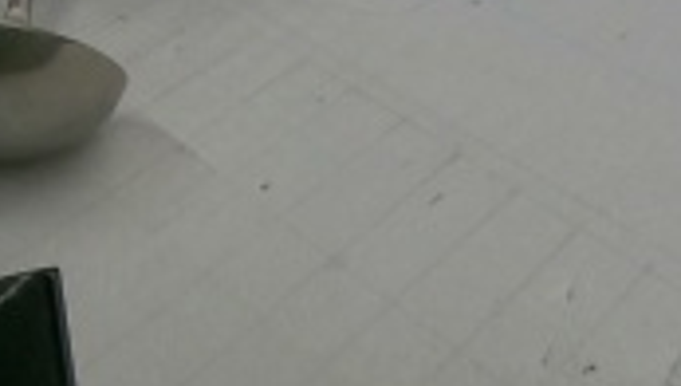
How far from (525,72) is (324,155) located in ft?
0.216

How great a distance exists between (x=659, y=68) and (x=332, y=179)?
103 mm

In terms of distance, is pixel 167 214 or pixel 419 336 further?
pixel 167 214

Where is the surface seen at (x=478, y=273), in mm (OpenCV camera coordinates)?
(33, 19, 202)

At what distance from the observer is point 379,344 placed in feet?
0.623

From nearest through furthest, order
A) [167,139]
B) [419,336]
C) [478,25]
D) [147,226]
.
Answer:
[419,336] < [147,226] < [167,139] < [478,25]

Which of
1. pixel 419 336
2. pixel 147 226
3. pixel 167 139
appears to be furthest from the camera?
pixel 167 139

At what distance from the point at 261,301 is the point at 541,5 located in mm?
137

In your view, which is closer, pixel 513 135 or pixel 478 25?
pixel 513 135

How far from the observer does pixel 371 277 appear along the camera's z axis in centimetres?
20.2

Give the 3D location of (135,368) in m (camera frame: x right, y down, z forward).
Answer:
(-0.045, 0.039, 0.190)

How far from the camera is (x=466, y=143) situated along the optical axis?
9.10 inches

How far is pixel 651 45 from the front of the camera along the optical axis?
0.255 meters

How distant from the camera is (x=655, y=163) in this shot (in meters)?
0.222

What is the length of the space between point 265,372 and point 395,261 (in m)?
0.042

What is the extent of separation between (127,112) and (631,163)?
0.139 metres

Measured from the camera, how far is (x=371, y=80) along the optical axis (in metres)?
0.250

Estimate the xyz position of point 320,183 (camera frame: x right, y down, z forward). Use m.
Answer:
(-0.005, -0.002, 0.224)

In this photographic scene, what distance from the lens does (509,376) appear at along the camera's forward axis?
18.2 centimetres

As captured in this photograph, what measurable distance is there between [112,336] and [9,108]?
0.183 feet

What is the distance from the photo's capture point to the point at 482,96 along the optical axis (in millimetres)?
244

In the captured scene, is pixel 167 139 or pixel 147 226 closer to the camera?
pixel 147 226

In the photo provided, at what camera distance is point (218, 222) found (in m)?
0.217
